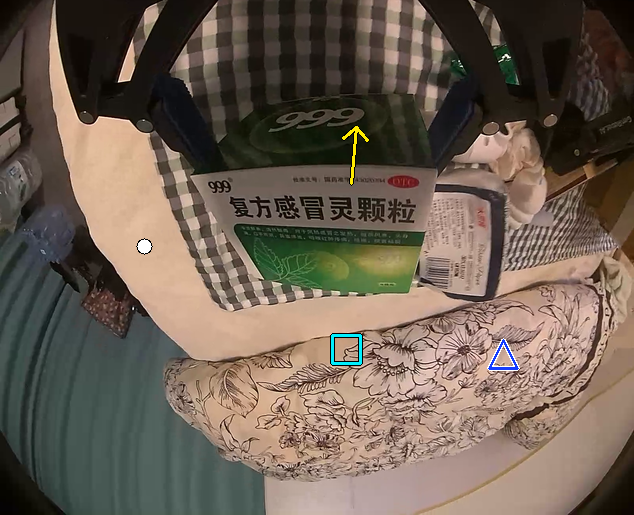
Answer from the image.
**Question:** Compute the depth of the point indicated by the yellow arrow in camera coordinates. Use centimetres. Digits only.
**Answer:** 9.1

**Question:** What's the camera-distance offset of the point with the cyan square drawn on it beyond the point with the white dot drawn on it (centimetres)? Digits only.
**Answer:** 14.3

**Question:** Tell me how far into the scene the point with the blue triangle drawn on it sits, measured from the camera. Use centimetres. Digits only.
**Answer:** 29.6

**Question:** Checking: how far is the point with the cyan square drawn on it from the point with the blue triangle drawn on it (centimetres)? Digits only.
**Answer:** 27.1

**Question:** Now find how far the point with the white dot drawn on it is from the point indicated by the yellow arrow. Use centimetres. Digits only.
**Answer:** 22.0

